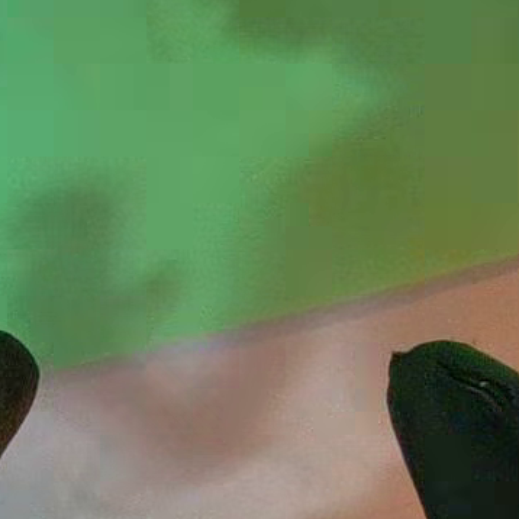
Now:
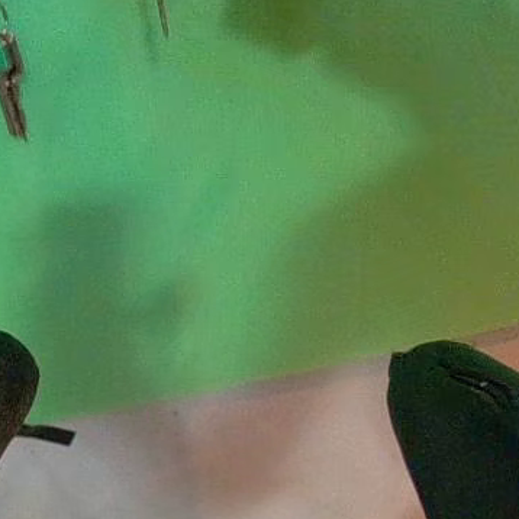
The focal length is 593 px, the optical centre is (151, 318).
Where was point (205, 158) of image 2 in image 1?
[148, 93]
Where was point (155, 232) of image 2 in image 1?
[102, 176]
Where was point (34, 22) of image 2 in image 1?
out of view
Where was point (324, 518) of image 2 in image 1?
[298, 475]
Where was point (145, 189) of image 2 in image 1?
[87, 128]
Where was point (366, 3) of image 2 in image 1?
out of view
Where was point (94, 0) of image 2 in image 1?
out of view
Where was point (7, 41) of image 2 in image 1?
out of view
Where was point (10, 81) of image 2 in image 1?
out of view
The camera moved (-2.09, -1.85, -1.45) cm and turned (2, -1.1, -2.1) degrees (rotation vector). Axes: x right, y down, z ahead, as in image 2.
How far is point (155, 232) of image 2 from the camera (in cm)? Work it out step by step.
Match in image 1: (102, 176)
Lens distortion: small
Without the rotation = (102, 176) rotated by (-2, 1.1, 2.1) degrees = (119, 196)
Shift in x = 119 - 155 = -36 px
Pixels from centre = 119 - 151 = -32 px
Depth = (focal length × move right - pixels from centre × move ahead) / shift = (593 × (-2.09) - (-32) × (-1.45)) / (-36) = (-1239.37 - 46.4) / (-36) = -1285.77 / (-36) = 35.7 cm
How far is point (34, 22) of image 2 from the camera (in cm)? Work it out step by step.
Match in image 1: out of view, so can't triangulate
Depth by eye ≈ 27.6 cm
